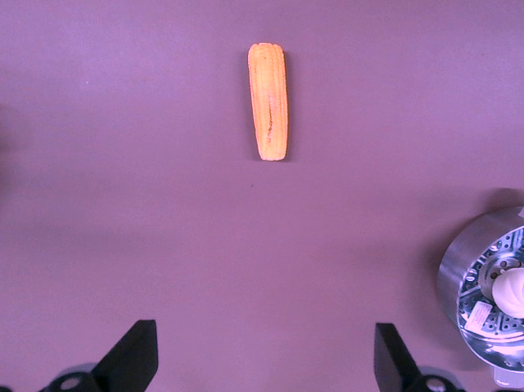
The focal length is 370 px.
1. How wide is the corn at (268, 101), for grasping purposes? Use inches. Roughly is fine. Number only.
2
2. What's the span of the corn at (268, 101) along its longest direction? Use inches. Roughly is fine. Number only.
6
